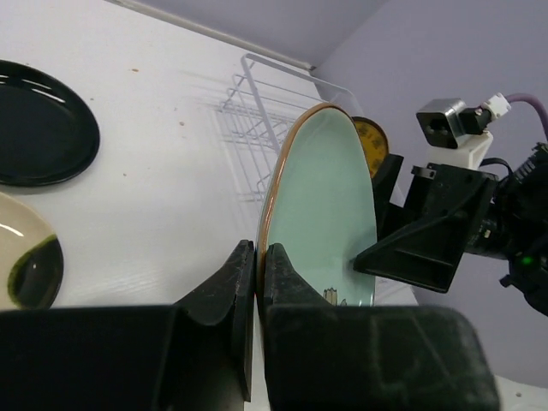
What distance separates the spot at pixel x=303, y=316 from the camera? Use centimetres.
Around 3.4 centimetres
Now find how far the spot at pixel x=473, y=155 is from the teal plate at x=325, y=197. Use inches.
Around 6.3 inches
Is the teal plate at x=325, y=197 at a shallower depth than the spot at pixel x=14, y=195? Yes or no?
Yes
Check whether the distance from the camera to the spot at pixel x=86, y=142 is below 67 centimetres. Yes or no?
Yes
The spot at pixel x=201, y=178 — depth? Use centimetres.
Around 48.1 centimetres
